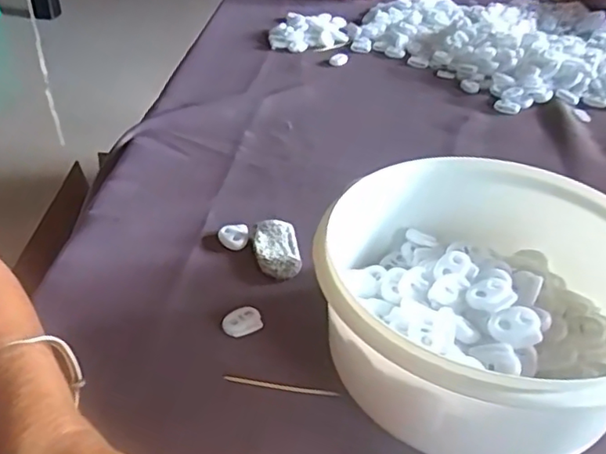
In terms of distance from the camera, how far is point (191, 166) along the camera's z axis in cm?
47.1

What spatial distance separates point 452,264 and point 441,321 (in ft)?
0.15

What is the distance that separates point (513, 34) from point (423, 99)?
0.443 ft

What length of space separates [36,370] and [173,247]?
0.542ft

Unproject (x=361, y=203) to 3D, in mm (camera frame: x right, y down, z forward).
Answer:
(31, -12, 324)

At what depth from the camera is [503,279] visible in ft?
0.95

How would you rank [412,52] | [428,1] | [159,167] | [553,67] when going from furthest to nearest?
[428,1] → [412,52] → [553,67] → [159,167]

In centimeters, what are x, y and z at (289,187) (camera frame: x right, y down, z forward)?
(-1.1, -3.0, 44.6)

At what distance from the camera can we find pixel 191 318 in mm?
338

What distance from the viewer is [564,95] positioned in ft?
1.84

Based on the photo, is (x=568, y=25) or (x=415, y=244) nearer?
(x=415, y=244)

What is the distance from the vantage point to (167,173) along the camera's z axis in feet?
1.51

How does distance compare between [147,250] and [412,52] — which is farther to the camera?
[412,52]

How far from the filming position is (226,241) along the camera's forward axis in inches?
15.29

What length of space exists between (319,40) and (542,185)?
404mm

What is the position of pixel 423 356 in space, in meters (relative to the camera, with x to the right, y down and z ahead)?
(0.046, 0.050, 0.227)

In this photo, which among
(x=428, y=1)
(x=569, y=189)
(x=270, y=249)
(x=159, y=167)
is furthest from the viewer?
(x=428, y=1)

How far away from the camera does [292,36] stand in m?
0.67

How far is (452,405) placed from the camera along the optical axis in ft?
0.77

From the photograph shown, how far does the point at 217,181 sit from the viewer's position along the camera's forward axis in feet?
1.49

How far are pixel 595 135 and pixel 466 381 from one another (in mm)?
375

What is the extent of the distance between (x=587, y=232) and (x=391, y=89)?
1.031 feet

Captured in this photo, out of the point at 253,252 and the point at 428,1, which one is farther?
the point at 428,1
